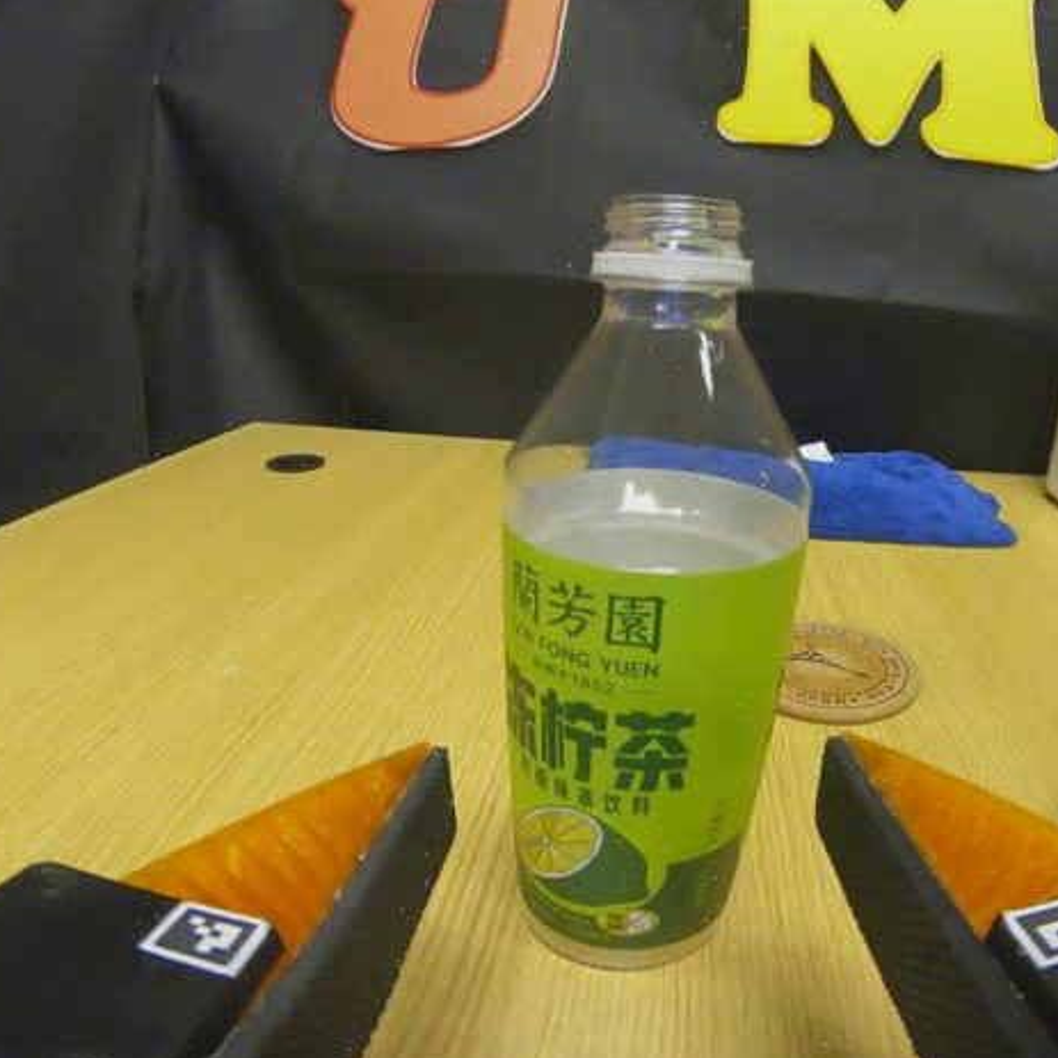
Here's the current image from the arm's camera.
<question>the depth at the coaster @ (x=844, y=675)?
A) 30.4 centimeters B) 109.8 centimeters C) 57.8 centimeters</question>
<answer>A</answer>
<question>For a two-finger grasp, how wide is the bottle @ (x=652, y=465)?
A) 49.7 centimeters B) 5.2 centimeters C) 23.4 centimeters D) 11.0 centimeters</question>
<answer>B</answer>
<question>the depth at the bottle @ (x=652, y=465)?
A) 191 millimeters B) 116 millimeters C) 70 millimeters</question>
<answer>B</answer>
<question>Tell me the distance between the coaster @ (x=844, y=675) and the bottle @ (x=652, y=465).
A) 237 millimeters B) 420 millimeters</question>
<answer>A</answer>
